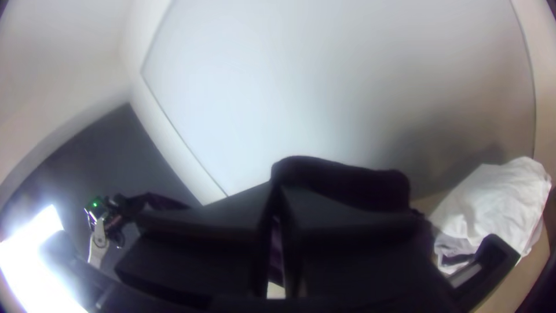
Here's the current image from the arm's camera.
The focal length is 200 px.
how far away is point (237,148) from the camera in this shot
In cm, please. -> About 103.0 cm
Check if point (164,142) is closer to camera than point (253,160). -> No
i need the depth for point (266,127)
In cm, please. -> About 86.2 cm
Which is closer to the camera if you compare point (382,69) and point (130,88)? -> Point (382,69)
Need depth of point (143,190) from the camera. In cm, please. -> About 140.6 cm
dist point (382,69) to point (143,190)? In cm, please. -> About 187.7 cm
